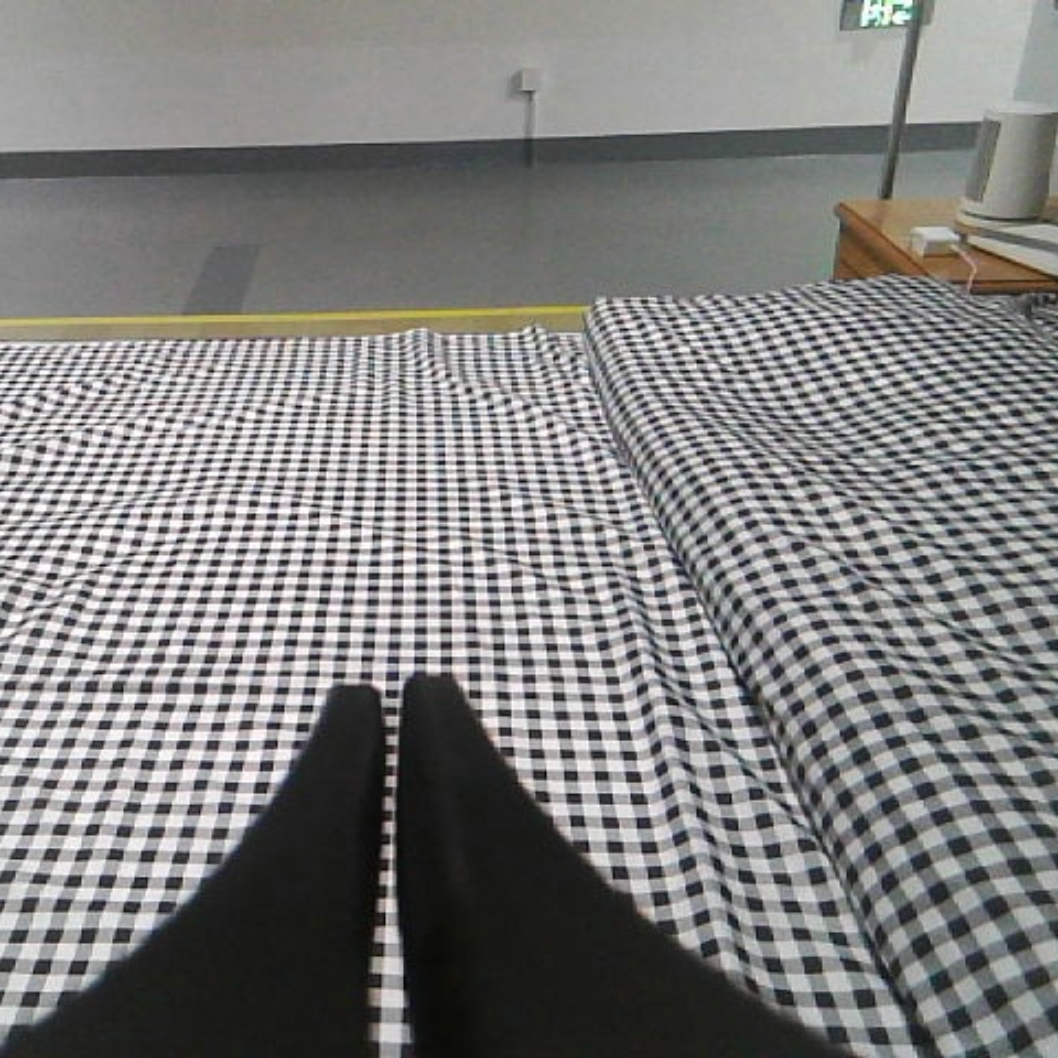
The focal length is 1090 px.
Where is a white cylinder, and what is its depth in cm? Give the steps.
Location: (1006, 188)
Endpoints: (1001, 219), (1020, 102)
Size in the image = √((1020 − 1001)² + (219 − 102)²) = 119 px
Real size ≈ 18.4 cm
Depth = focal length × real size ÷ size in the image = 1090 × 18.4 ÷ 119 = 168.5 cm
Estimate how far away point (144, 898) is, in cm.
65.3
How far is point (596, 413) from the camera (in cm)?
124.1
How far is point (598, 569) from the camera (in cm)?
95.7
